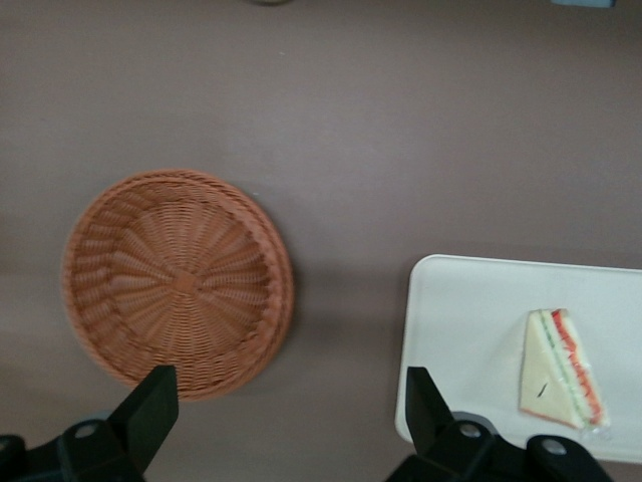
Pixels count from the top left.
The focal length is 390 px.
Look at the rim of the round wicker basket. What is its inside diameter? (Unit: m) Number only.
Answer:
0.274
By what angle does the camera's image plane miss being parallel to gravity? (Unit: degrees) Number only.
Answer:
84
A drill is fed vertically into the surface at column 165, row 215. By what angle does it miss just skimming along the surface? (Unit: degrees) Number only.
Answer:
87
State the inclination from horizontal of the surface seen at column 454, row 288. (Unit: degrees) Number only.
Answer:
1
